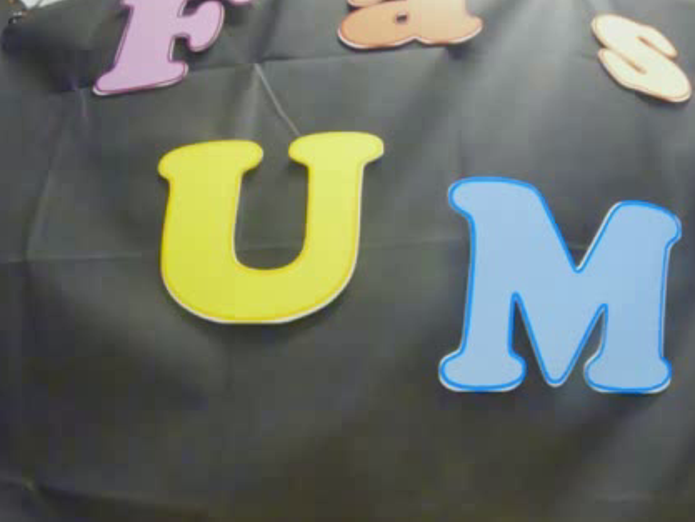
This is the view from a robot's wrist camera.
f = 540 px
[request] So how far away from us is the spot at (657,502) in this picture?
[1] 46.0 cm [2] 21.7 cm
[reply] 1
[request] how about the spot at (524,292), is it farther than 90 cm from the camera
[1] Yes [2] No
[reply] 2
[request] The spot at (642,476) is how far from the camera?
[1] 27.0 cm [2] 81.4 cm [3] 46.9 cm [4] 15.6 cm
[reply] 3
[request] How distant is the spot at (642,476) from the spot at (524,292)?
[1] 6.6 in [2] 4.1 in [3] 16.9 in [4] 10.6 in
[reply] 4
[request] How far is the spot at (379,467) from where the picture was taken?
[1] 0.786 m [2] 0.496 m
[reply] 2
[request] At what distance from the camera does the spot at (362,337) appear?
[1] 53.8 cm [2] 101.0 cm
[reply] 1
